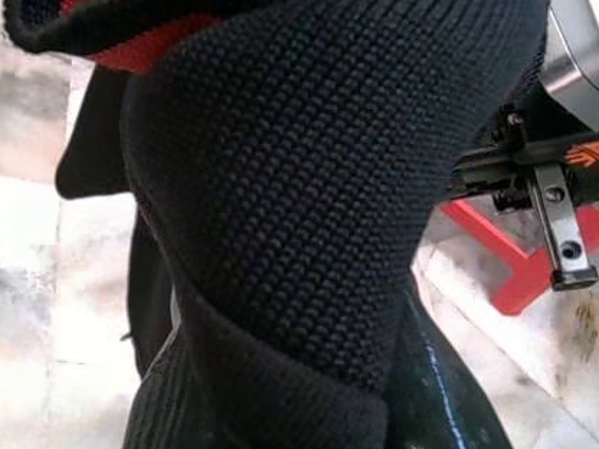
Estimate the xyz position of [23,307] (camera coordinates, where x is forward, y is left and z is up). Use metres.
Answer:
(0.821, 0.404, -0.122)

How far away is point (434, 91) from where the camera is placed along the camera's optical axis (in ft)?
0.185

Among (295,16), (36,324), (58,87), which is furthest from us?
(58,87)

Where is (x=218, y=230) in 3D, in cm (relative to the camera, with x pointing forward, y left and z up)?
(5.5, 0.8, -0.1)

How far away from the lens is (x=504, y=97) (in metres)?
0.064

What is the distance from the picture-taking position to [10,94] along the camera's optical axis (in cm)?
99.0

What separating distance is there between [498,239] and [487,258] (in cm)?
12.2

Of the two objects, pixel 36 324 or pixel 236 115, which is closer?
pixel 236 115

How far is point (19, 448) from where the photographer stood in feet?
2.401

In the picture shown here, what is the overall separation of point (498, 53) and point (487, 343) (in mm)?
1035

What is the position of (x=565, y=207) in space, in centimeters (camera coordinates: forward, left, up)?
(17.3, -7.5, 0.5)

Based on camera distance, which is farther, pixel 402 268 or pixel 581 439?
pixel 581 439

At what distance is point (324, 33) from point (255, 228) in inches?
0.74

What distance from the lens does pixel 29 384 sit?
0.773 m

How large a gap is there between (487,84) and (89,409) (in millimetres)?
827

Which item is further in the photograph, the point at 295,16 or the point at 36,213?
the point at 36,213

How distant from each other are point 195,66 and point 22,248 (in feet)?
2.992

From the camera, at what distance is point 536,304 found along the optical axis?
1.095 metres

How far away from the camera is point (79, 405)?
779 millimetres

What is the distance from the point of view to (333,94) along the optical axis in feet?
0.176

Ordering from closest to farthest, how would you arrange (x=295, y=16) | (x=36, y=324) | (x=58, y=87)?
(x=295, y=16)
(x=36, y=324)
(x=58, y=87)

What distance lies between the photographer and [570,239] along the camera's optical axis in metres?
0.169

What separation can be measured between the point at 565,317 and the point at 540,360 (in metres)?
0.111
